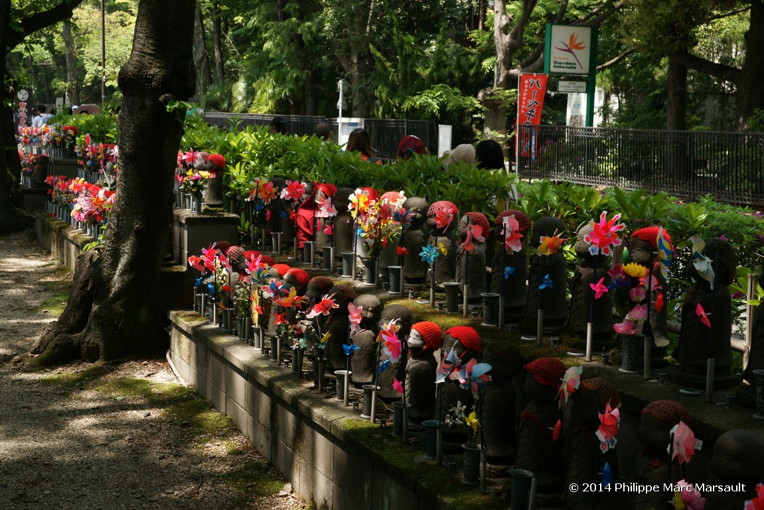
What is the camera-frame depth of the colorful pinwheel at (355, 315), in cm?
463.4
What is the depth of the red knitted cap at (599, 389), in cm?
348.8
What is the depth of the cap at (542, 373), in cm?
379.0
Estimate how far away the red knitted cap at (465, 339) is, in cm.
433.3
